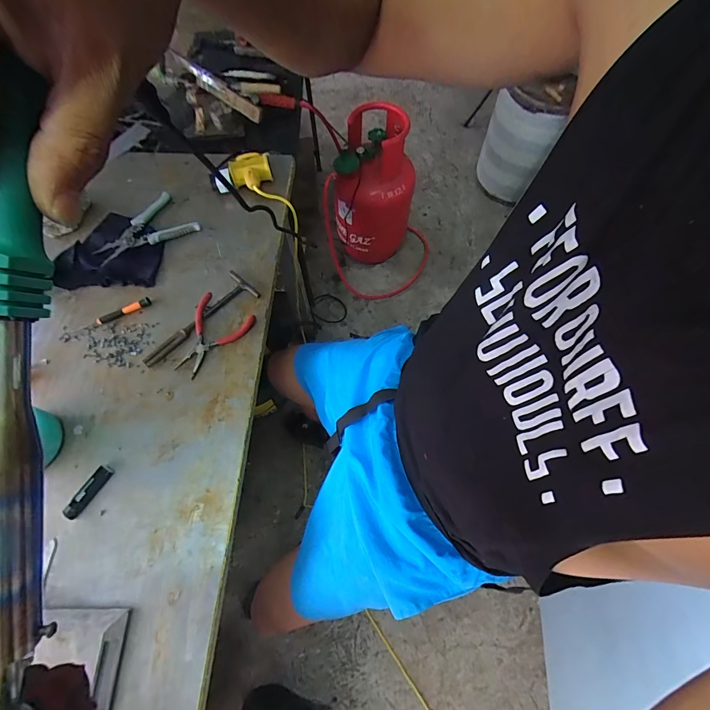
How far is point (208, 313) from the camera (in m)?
0.655
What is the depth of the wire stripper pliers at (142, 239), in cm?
74.1
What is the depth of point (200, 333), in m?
0.630
